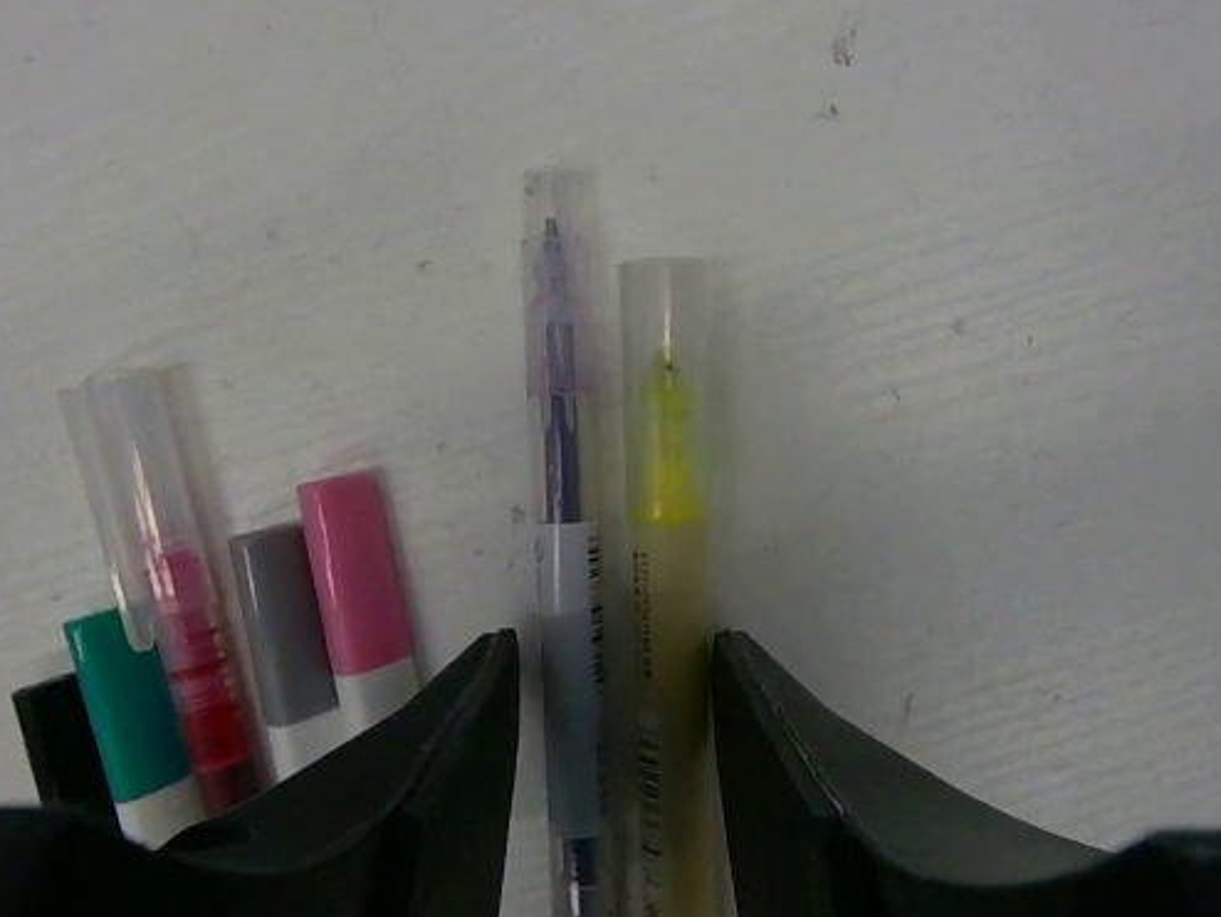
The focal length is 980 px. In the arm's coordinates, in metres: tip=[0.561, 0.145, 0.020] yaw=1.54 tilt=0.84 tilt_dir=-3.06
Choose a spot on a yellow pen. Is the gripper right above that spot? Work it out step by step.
Yellow pen: pixel (666, 512)
Spot straight below the gripper: (613, 616)
Error right in the image: about 0.009 m
Error up in the image: about 0.016 m
Image right, in the arm's axes = (cos(yaw), sin(yaw)) = (cos(1.54), sin(1.54)) = (0.031, 1.000)
Image up, in the arm's axes = (-sin(yaw), cos(yaw)) = (-1.000, 0.031)
Move = error right * image right + error up * image up = 0.009 * (0.031, 1.000) + 0.016 * (-1.000, 0.031) = (-0.016, 0.009) m
New position = tip + move = (0.561, 0.145) + (-0.016, 0.009) = (0.545, 0.154) m
Distance to move = sqrt((-0.016)^2 + 0.009^2) = 0.018 m
Lined up (within 0.02 m)? 0.018 < 0.02, so yes
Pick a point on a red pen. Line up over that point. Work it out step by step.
Red pen: pixel (186, 609)
Spot straight below the gripper: (613, 616)
Error right in the image: about -0.069 m
Error up in the image: about 0.000 m
Image right, in the arm's axes = (cos(yaw), sin(yaw)) = (cos(1.54), sin(1.54)) = (0.031, 1.000)
Image up, in the arm's axes = (-sin(yaw), cos(yaw)) = (-1.000, 0.031)
Move = error right * image right + error up * image up = -0.069 * (0.031, 1.000) + 0.000 * (-1.000, 0.031) = (-0.002, -0.069) m
New position = tip + move = (0.561, 0.145) + (-0.002, -0.069) = (0.559, 0.076) m
Distance to move = sqrt((-0.002)^2 + (-0.069)^2) = 0.069 m
Already lined up (within 0.02 m)? 0.069 >= 0.02, so no
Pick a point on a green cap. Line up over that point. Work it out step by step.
Green cap: pixel (129, 693)
Spot straight below the gripper: (613, 616)
Error right in the image: about -0.078 m
Error up in the image: about -0.013 m
Image right, in the arm's axes = (cos(yaw), sin(yaw)) = (cos(1.54), sin(1.54)) = (0.031, 1.000)
Image up, in the arm's axes = (-sin(yaw), cos(yaw)) = (-1.000, 0.031)
Move = error right * image right + error up * image up = -0.078 * (0.031, 1.000) + (-0.013) * (-1.000, 0.031) = (0.011, -0.078) m
New position = tip + move = (0.561, 0.145) + (0.011, -0.078) = (0.572, 0.067) m
Distance to move = sqrt(0.011^2 + (-0.078)^2) = 0.079 m
Already lined up (within 0.02 m)? 0.079 >= 0.02, so no
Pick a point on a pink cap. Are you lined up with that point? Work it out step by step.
Pink cap: pixel (352, 567)
Spot straight below the gripper: (613, 616)
Error right in the image: about -0.040 m
Error up in the image: about 0.007 m
Image right, in the arm's axes = (cos(yaw), sin(yaw)) = (cos(1.54), sin(1.54)) = (0.031, 1.000)
Image up, in the arm's axes = (-sin(yaw), cos(yaw)) = (-1.000, 0.031)
Move = error right * image right + error up * image up = -0.040 * (0.031, 1.000) + 0.007 * (-1.000, 0.031) = (-0.008, -0.040) m
New position = tip + move = (0.561, 0.145) + (-0.008, -0.040) = (0.553, 0.105) m
Distance to move = sqrt((-0.008)^2 + (-0.040)^2) = 0.041 m
Lined up (within 0.02 m)? 0.041 >= 0.02, so no
